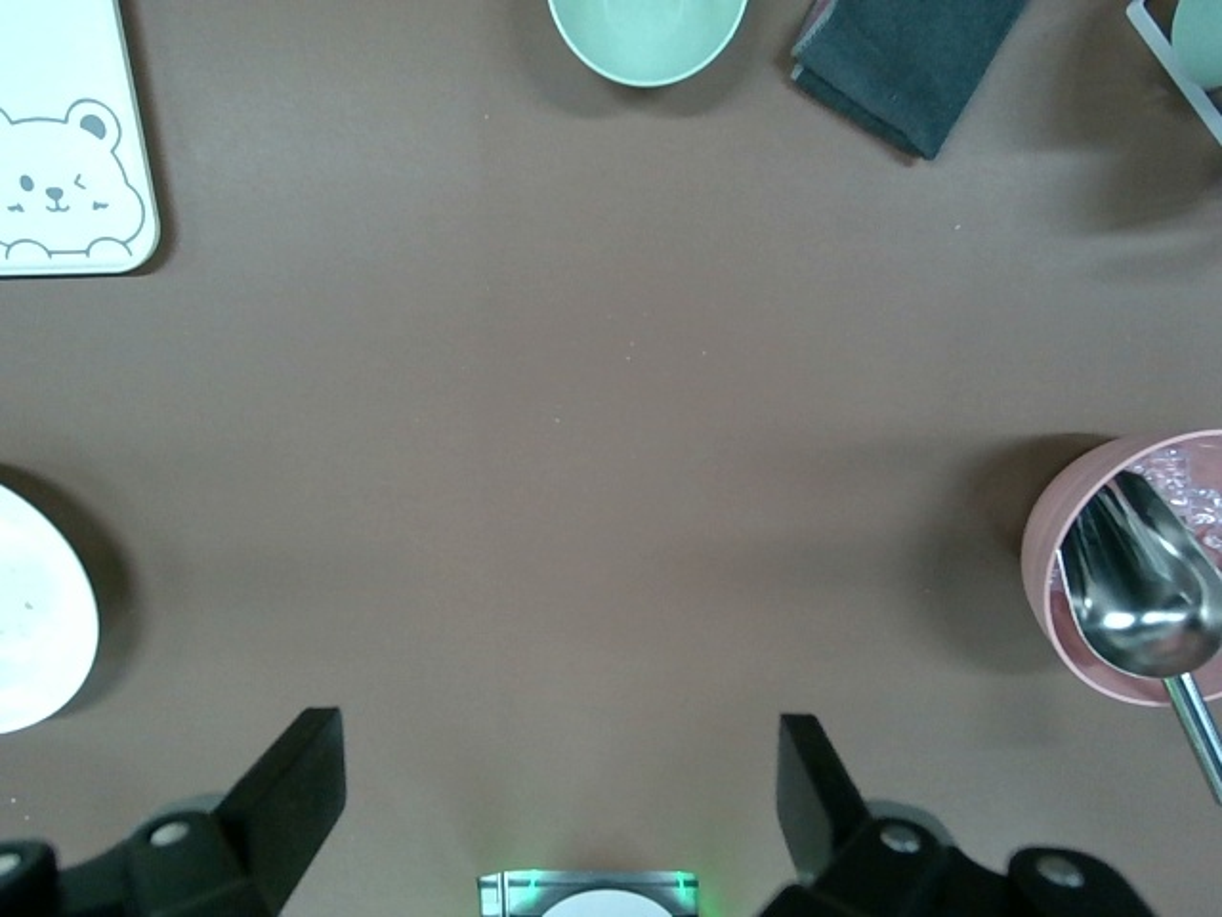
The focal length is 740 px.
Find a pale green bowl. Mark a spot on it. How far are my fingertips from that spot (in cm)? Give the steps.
Where the fingertips would meet: pixel (567, 730), depth ~ 16.4 cm
Pale green bowl: pixel (642, 42), depth ~ 47.1 cm
Forward = object depth - fingertip depth = 47.1 - 16.4 = 30.7 cm
Right of the fingertips ~ 2.8 cm
Down from the fingertips ~ -32.8 cm
Distance = sqrt(forward**2 + right**2 + down**2) = sqrt(30.7**2 + 2.8**2 + (-32.8)**2) = 45.0 cm
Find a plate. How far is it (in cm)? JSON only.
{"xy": [48, 606], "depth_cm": 57.5}
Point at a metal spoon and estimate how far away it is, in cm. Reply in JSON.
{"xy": [1142, 587], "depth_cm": 50.7}
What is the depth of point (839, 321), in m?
0.529
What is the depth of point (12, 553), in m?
0.563
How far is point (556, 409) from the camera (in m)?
0.545
